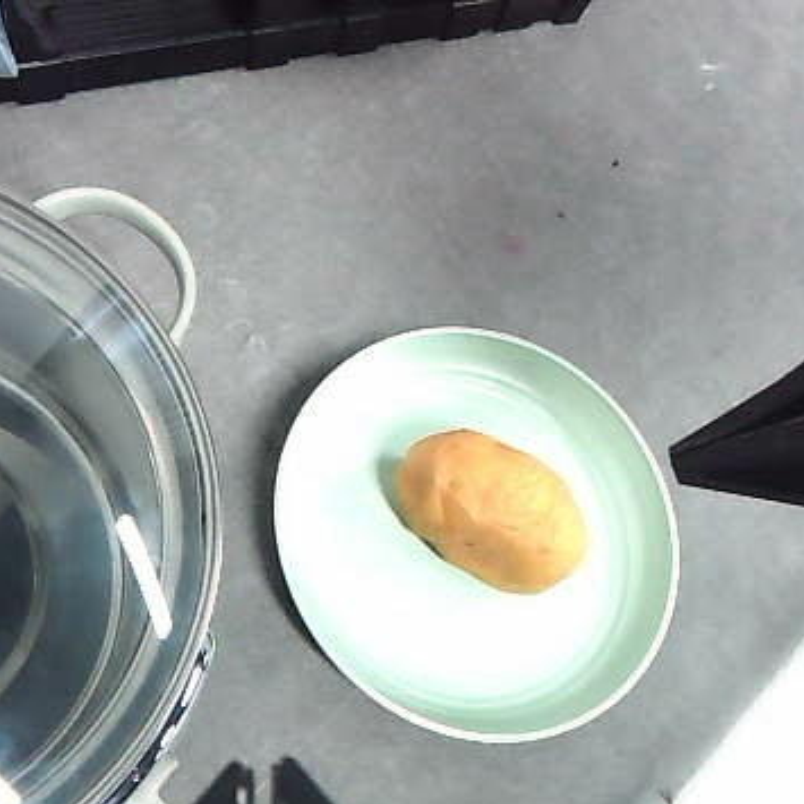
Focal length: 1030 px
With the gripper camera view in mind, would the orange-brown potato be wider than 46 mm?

Yes.

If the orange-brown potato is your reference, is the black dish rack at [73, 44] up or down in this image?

Up.

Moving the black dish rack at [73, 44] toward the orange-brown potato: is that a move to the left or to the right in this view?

Right.

